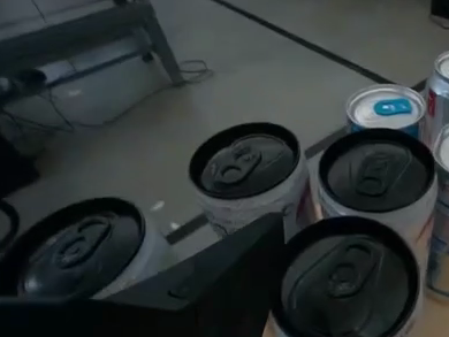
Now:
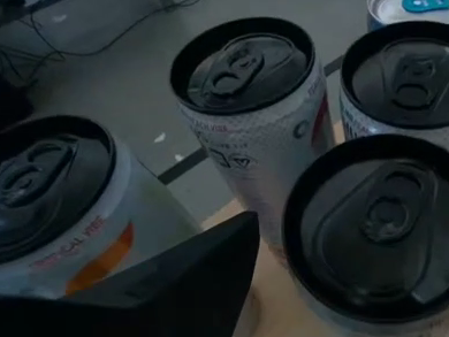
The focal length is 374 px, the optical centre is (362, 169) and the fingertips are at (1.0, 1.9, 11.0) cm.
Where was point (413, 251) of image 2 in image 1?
[361, 303]
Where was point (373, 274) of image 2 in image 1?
[330, 320]
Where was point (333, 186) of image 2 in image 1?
[307, 255]
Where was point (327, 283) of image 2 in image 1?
[298, 327]
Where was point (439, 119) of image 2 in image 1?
[389, 204]
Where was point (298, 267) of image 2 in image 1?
[278, 315]
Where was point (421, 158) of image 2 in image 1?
[374, 234]
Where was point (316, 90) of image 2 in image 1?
[300, 179]
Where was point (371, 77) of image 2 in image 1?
[341, 172]
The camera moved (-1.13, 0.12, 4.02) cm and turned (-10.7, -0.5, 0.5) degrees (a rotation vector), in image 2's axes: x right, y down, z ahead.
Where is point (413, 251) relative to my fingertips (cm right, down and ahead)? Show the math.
Same point in image 1: (361, 303)
Lens distortion: small
Without the rotation = (361, 303) rotated by (10.7, 0.5, -0.5) degrees = (365, 228)
Parallax in x = 365 - 413 = -48 px
Pixels from centre = 365 - 362 = 3 px
Depth = (focal length · move right - pixels from centre · move ahead) / parallax = (374 · (-1.13) - 3 · 4.02) / (-48) = (-422.62 - 12.06) / (-48) = -434.68 / (-48) = 9.1 cm
Right of the camera = (x - centre x) · depth / focal length = (413 - 362) · 9.1 / 374 = 1.2 cm
Down from the camera = (y - centre y) · depth / focal length = (251 - 169) · 9.1 / 374 = 2.0 cm
Offset = (right, down, depth) - fingertips = (1.2, 2.0, 9.1) - (1.0, 1.9, 11.0) = (0.2, 0.1, -1.9) cm
If I closed now, would that point be between the fingertips? yes
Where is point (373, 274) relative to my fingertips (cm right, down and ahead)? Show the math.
Same point in image 1: (330, 320)
Lens distortion: small
Without the rotation = (330, 320) rotated by (10.7, 0.5, -0.5) degrees = (336, 244)
Parallax in x = 336 - 373 = -37 px
Pixels from centre = 336 - 362 = -26 px
Depth = (focal length · move right - pixels from centre · move ahead) / parallax = (374 · (-1.13) - (-26) · 4.02) / (-37) = (-422.62 - (-104.52)) / (-37) = -318.1 / (-37) = 8.6 cm
Right of the camera = (x - centre x) · depth / focal length = (373 - 362) · 8.6 / 374 = 0.3 cm
Down from the camera = (y - centre y) · depth / focal length = (274 - 169) · 8.6 / 374 = 2.4 cm
Offset = (right, down, depth) - fingertips = (0.3, 2.4, 8.6) - (1.0, 1.9, 11.0) = (-0.7, 0.5, -2.4) cm
If I closed now, would that point be between the fingertips? yes
